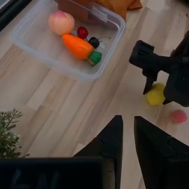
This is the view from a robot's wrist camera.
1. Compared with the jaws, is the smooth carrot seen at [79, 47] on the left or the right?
Left
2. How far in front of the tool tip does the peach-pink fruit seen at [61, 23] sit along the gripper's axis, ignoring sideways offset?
27.5 centimeters
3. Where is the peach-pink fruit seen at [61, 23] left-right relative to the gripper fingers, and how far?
Left 11.7 centimeters
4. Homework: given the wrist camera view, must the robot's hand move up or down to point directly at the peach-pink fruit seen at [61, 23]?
Up
